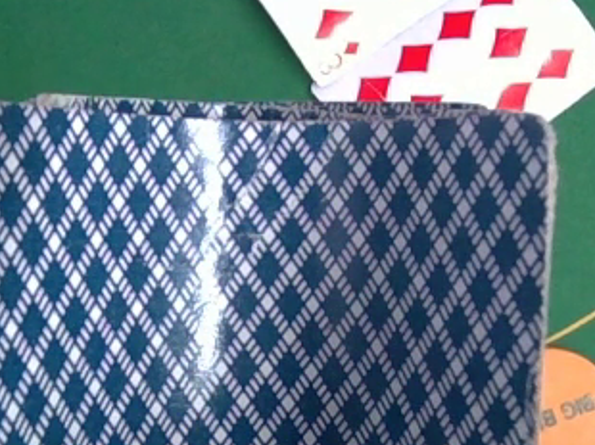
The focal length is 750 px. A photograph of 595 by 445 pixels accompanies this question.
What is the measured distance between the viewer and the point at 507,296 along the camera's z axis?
0.060 meters

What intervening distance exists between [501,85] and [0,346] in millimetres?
225

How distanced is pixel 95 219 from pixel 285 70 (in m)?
0.208

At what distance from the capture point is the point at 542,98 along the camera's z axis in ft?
0.841

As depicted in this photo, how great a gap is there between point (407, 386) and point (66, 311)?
2.7cm

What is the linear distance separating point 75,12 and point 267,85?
72mm

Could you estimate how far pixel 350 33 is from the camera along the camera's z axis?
25.0 cm

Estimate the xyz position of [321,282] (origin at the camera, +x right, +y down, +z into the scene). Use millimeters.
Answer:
(2, 5, 59)

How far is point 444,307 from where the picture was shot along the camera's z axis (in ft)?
0.196

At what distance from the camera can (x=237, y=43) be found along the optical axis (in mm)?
257

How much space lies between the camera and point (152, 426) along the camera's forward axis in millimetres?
58

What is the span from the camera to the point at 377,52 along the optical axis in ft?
0.833

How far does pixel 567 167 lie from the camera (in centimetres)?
26.3

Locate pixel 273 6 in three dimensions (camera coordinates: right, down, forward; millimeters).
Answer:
(-8, -71, 246)

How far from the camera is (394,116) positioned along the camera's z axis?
0.060 m

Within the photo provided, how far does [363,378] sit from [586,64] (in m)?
0.226

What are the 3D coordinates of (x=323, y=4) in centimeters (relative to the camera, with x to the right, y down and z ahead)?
(0.8, -7.2, 24.7)
